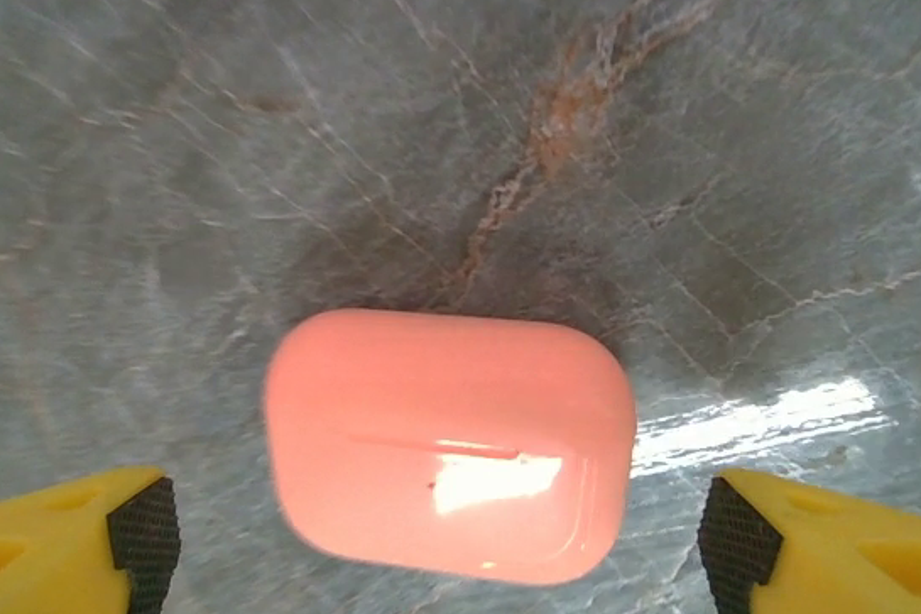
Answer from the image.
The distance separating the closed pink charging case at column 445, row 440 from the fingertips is 9 mm.
